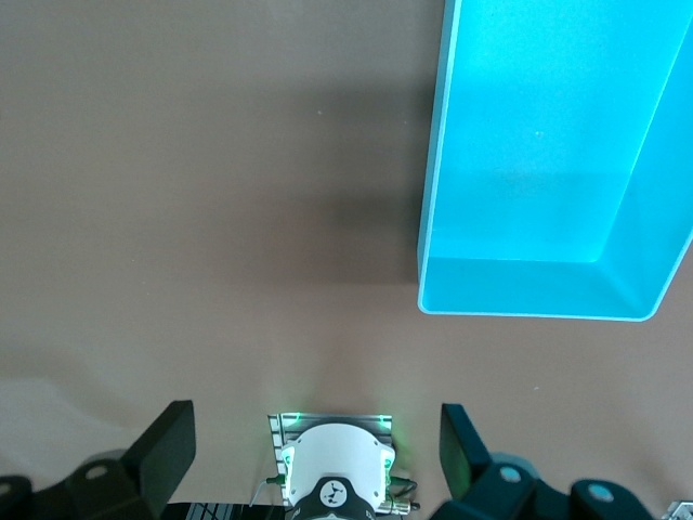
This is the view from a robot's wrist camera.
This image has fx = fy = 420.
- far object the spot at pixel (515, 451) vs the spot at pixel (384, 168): the spot at pixel (515, 451)
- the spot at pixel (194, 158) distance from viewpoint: 457 millimeters
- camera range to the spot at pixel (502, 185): 459 millimeters
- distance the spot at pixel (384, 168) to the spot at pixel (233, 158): 165 millimeters
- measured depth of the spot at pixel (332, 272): 526 millimeters
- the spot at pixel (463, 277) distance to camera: 474 millimeters
